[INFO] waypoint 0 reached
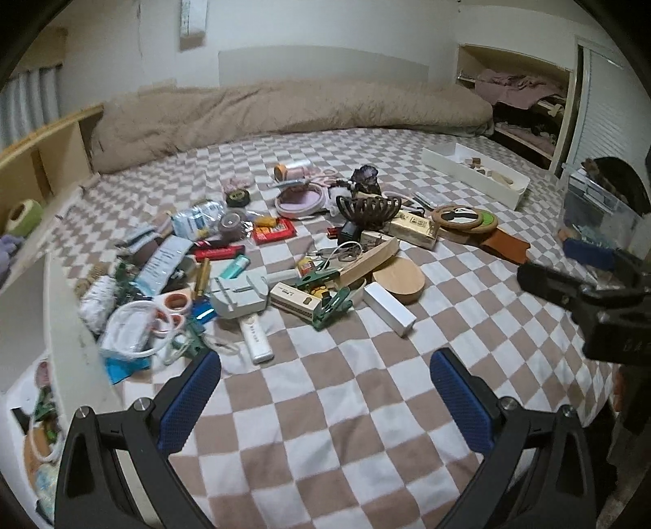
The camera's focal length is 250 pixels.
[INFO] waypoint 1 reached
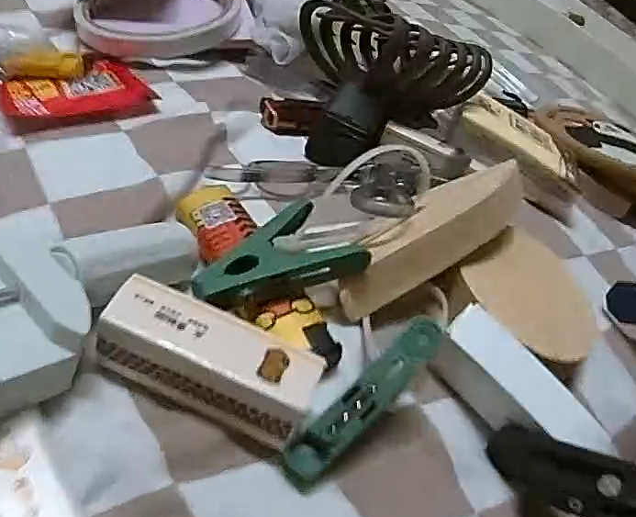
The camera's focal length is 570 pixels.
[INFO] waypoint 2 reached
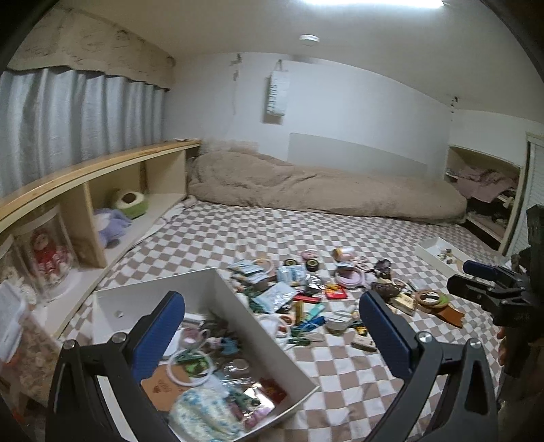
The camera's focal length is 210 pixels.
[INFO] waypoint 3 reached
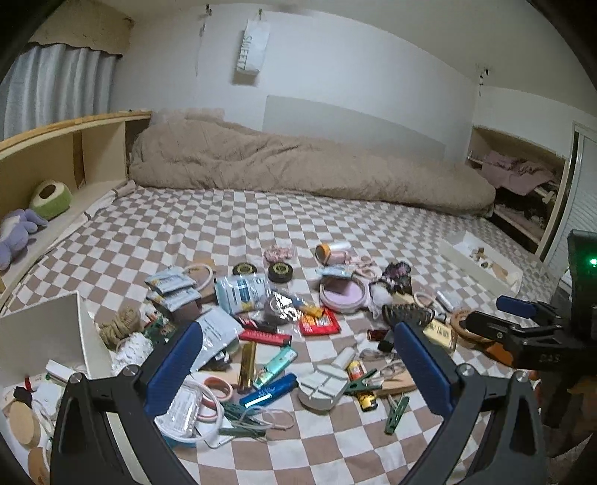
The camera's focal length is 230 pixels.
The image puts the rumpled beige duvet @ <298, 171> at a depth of 34.4 inches.
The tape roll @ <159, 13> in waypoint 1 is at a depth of 11.5 inches.
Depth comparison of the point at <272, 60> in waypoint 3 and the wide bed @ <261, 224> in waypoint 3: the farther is the point at <272, 60> in waypoint 3.
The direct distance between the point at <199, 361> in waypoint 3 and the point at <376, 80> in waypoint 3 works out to 54.8 inches.
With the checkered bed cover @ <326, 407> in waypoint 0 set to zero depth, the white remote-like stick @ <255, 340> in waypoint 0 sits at 1.7 inches.
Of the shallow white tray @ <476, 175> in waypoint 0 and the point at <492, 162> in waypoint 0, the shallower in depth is the shallow white tray @ <476, 175> in waypoint 0.
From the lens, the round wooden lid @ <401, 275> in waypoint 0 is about 11.7 inches away.
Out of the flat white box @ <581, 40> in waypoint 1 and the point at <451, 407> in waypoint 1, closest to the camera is the point at <451, 407> in waypoint 1.
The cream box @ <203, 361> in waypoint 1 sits 5.0 inches from the camera.
